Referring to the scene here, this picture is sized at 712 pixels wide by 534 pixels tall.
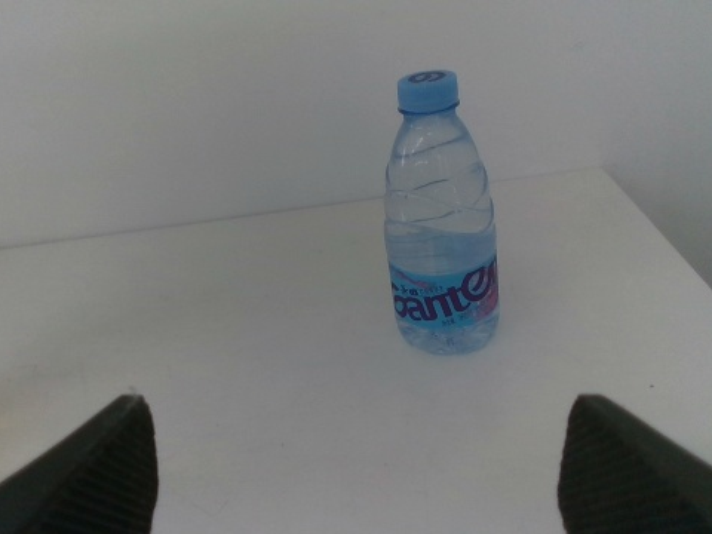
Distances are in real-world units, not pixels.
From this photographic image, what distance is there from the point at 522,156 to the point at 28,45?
44.4cm

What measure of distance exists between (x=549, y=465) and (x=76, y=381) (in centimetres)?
30.0

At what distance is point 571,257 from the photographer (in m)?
0.503

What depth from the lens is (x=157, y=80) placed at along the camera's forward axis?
578 millimetres

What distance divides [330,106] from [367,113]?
3.4cm

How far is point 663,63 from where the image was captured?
582 mm

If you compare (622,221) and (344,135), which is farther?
(344,135)

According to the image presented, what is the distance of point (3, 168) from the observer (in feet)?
2.015

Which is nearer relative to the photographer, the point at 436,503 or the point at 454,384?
the point at 436,503

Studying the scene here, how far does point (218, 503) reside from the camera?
1.092 feet

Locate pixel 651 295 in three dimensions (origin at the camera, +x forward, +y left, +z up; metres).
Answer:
(0.449, -0.191, -0.019)

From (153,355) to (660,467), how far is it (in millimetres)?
405

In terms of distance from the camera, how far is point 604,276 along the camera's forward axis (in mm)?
475

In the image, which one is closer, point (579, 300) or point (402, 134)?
point (402, 134)

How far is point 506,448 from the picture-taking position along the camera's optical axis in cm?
34.5

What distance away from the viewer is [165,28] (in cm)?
55.6

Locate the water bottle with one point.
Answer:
(441, 223)

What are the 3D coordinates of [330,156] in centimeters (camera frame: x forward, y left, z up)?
(61.8, 2.4, 10.2)
